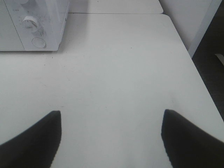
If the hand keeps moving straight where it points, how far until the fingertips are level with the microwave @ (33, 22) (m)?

0.344

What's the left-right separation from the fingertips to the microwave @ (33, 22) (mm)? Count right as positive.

-182

